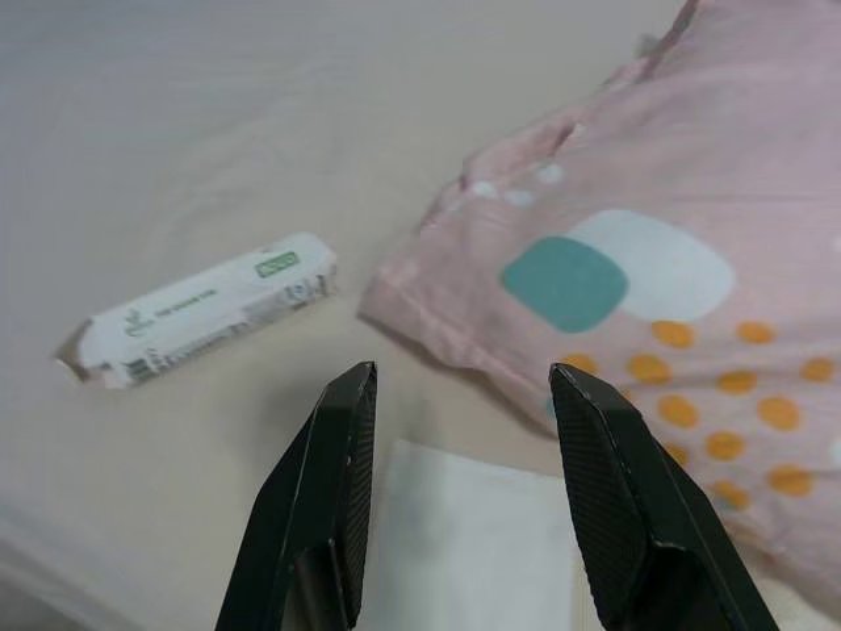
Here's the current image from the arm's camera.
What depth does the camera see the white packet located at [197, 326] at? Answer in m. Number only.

0.303

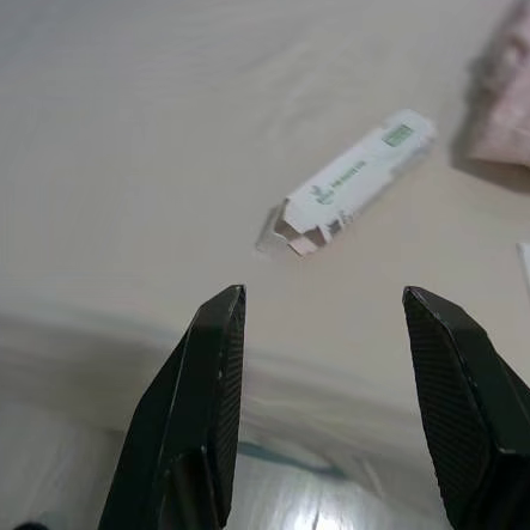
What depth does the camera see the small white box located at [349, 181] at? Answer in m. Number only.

0.355

